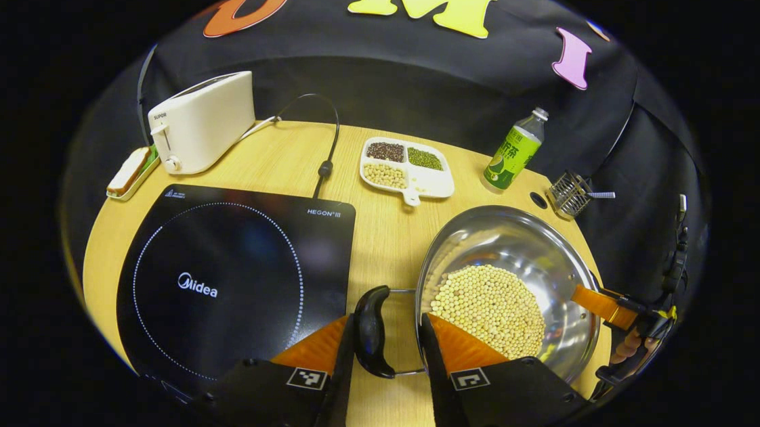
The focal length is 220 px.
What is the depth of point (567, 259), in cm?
21.2
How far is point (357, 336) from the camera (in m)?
0.11
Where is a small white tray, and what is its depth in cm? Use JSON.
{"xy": [434, 181], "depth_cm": 32.4}
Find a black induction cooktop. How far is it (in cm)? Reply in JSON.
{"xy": [236, 271], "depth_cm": 13.8}
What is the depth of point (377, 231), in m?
0.25
